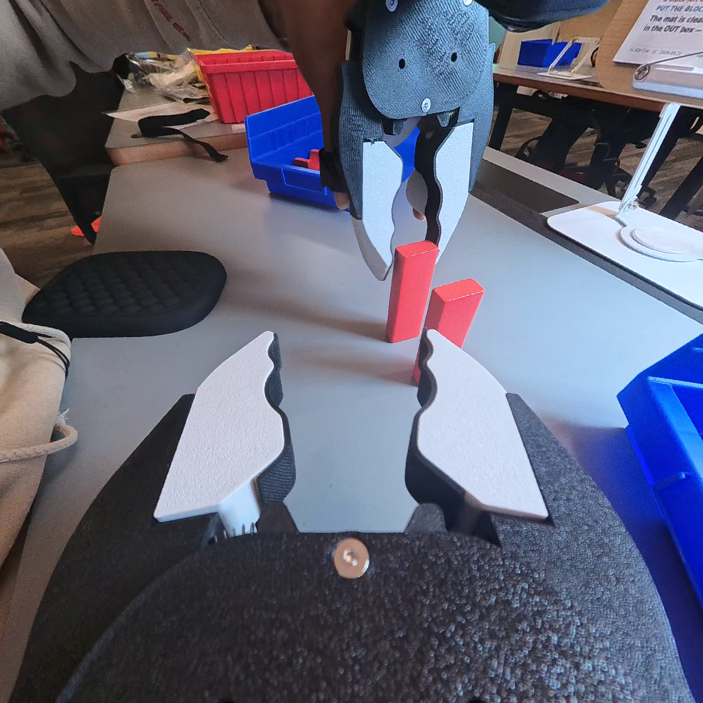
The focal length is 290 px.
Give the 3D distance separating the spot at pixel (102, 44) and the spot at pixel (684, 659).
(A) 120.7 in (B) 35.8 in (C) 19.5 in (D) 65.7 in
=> C
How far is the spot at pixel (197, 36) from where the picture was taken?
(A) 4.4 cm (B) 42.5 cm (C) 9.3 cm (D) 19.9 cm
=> D
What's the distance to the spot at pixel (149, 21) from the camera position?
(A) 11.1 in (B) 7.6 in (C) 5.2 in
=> B
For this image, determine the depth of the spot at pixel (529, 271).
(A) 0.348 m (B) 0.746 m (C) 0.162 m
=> A
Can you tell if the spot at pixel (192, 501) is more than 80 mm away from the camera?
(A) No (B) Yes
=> A
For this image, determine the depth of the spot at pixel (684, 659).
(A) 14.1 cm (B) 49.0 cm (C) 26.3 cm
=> A
